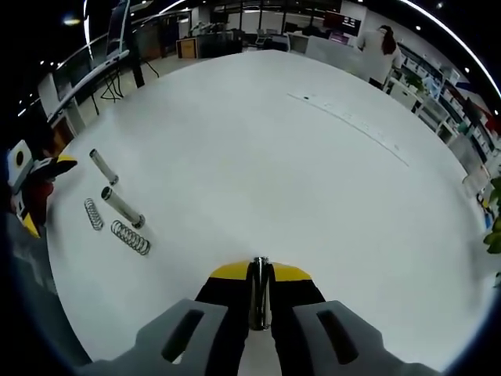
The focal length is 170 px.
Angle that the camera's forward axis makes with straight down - 34°
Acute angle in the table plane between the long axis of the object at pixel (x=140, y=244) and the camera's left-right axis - 19°
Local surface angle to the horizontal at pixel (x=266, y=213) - 0°
